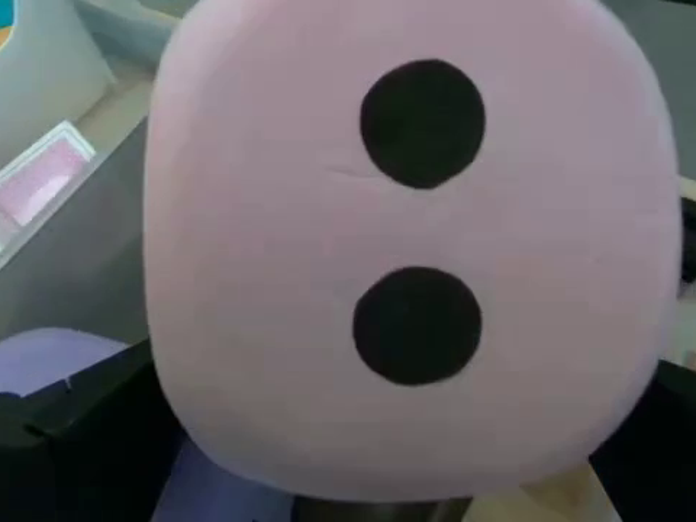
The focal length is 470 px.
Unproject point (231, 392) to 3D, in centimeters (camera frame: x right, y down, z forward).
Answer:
(-1.6, 1.8, 6.5)

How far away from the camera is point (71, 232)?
166mm

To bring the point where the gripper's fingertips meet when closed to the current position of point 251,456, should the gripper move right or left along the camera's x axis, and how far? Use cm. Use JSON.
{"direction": "left", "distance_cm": 2.1}

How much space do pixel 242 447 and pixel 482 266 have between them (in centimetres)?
4.2

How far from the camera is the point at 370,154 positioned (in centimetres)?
6.0

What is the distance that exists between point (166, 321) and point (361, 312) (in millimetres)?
27

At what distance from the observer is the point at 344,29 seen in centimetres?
5.7

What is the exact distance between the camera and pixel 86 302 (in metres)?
0.181

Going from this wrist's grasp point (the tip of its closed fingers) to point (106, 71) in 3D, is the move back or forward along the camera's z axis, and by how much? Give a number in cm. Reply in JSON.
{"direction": "forward", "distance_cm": 15.9}

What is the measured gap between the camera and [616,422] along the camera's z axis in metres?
0.068

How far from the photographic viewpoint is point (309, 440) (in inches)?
2.66

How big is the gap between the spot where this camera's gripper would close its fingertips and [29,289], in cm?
12.9

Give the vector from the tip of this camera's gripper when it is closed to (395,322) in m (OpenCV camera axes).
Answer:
(-0.001, -0.011, -0.045)

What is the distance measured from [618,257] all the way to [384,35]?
4.2 centimetres

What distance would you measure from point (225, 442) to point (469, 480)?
0.120ft

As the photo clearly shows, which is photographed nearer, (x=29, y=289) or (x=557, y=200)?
(x=557, y=200)

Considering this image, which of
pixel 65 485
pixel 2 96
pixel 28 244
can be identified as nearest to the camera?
pixel 65 485

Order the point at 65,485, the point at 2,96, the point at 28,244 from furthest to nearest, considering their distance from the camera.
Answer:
the point at 2,96 → the point at 28,244 → the point at 65,485

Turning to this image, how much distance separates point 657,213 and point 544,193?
0.62 inches

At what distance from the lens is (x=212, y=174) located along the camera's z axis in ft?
0.196

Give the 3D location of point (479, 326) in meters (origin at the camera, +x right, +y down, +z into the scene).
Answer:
(0.018, 0.009, 0.065)

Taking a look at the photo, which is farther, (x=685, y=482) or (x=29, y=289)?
(x=29, y=289)

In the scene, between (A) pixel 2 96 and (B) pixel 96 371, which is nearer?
(B) pixel 96 371

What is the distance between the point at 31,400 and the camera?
2.62 inches

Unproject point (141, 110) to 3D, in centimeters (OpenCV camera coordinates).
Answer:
(-11.1, -8.0, 24.9)

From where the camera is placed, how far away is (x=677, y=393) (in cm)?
7.3
